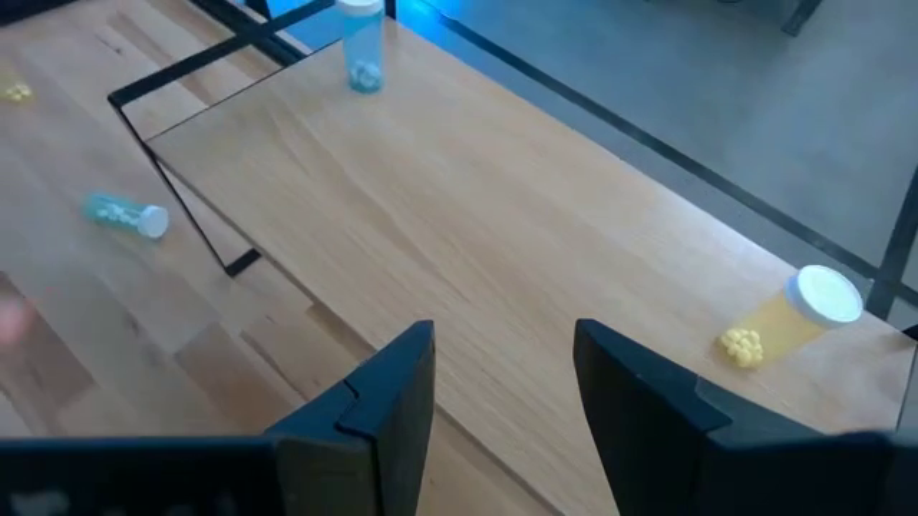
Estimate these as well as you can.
Input: If this image were rotated 180 degrees, on which side of the blue bottle at (359, 29) would the yellow medicine bottle at (818, 303) be, right or left?
a. left b. right
Output: a.
Input: If someone who confuses left with right were asked to point at the object on the right here, which would they point at, the yellow medicine bottle at (818, 303) or the blue bottle at (359, 29)?
a. the blue bottle b. the yellow medicine bottle
Output: a.
